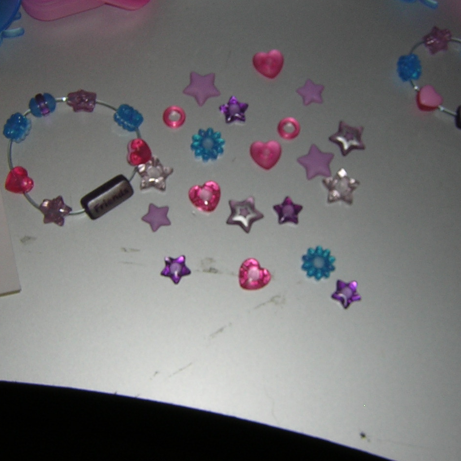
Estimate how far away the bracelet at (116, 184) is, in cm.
46.2
